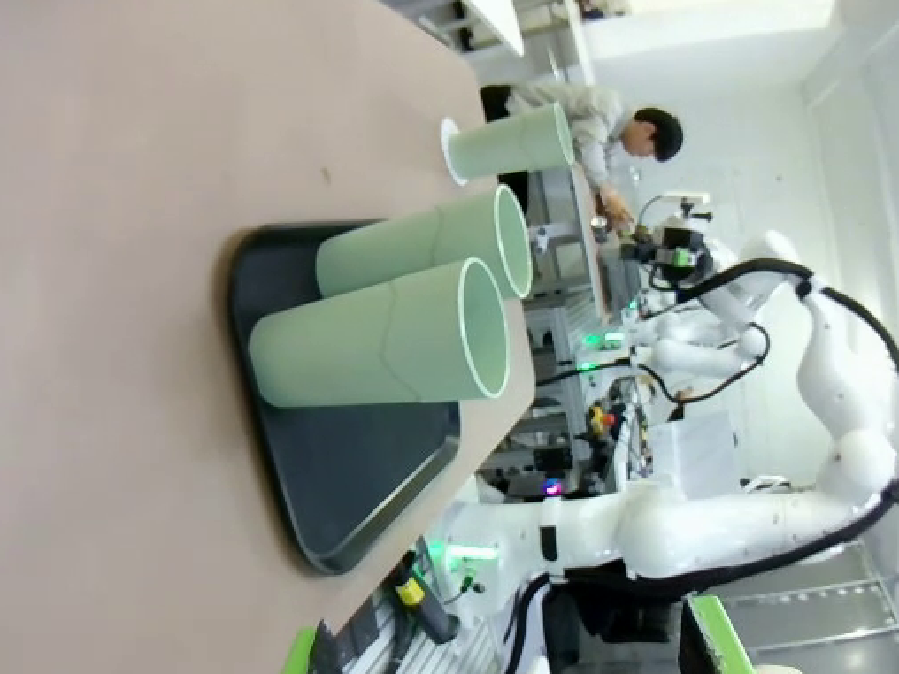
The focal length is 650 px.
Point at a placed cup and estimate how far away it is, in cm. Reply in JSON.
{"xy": [423, 335], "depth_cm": 35.7}
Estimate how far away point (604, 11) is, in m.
3.83
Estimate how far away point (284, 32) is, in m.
0.48
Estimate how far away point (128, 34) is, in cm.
31.6
